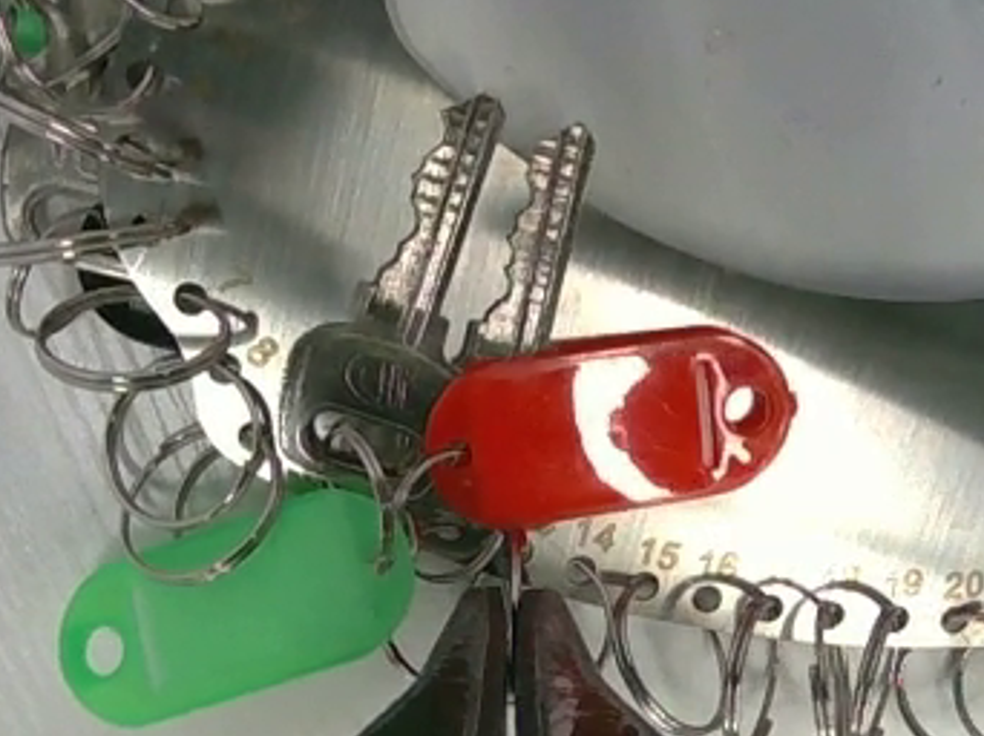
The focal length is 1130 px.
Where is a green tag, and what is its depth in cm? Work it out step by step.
Pixel: (151, 651)
Edge pixels: (61, 666), (410, 550)
Apparent span = sqrt((410 - 61)^2 + (666 - 550)^2) = 368 px
Real span ≈ 4.8 cm
Distance from the camera = focal length * real span / apparent span = 1130 * 4.8 / 368 = 14.7 cm
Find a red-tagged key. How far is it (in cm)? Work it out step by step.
Pixel: (574, 429)
Edge pixels: (463, 452), (788, 391)
Apparent span = sqrt((788 - 463)^2 + (452 - 391)^2) = 331 px
Real span ≈ 4.3 cm
Distance from the camera = focal length * real span / apparent span = 1130 * 4.3 / 331 = 14.7 cm
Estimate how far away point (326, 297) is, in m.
0.146
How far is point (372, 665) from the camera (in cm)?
16.0
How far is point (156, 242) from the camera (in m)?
0.142
